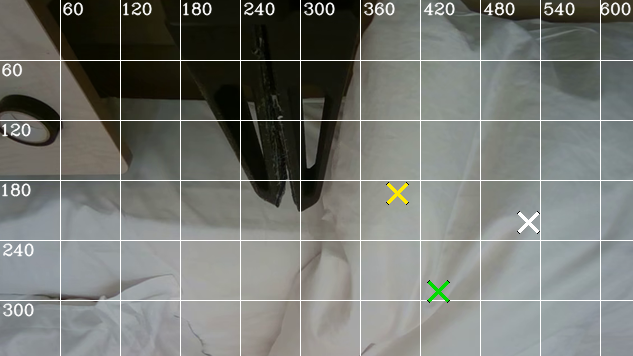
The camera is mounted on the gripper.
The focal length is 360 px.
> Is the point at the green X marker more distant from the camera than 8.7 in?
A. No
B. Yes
B
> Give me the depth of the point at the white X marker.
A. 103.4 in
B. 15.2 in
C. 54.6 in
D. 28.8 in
B
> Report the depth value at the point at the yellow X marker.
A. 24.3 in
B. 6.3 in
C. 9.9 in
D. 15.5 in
D
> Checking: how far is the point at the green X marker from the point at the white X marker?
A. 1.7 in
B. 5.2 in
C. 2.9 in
B
